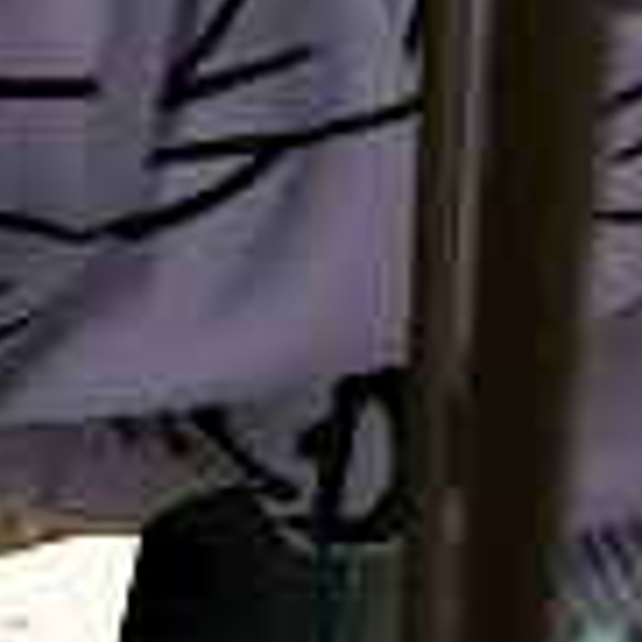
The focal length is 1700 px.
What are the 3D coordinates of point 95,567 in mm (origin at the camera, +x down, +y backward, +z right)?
(44, -299, -40)

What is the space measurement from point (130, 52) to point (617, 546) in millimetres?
154

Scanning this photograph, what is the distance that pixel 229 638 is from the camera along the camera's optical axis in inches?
12.07

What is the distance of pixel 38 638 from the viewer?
0.981ft

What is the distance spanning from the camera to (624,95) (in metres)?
0.225

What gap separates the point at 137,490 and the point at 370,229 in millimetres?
86

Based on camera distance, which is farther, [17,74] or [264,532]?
[264,532]

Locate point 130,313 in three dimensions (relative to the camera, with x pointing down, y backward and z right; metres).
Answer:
(-0.001, -0.198, -0.022)

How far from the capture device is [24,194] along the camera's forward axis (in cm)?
19.0

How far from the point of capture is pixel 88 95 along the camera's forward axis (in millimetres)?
193

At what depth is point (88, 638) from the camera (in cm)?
30.1

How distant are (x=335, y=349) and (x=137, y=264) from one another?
0.028 meters

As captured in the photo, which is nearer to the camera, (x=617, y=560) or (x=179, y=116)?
(x=179, y=116)

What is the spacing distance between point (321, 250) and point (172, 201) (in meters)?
0.019

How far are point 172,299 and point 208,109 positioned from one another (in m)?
0.023

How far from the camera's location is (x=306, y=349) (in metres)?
0.209

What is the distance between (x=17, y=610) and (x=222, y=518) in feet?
0.131

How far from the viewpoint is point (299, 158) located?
20.4 centimetres

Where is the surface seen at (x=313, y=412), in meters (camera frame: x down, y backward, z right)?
(0.012, -0.226, -0.001)

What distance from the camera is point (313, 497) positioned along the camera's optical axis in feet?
0.772

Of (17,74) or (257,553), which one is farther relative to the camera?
(257,553)
